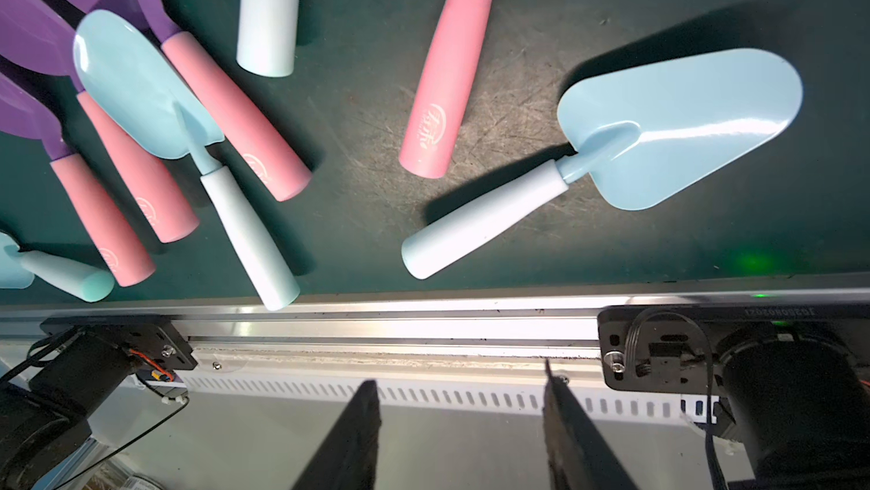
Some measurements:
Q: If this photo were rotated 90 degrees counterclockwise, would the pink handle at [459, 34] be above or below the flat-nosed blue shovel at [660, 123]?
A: Below.
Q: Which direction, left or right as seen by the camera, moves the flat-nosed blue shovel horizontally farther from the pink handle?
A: Right.
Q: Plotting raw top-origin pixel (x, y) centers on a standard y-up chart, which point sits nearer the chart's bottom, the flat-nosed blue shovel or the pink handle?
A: The pink handle.
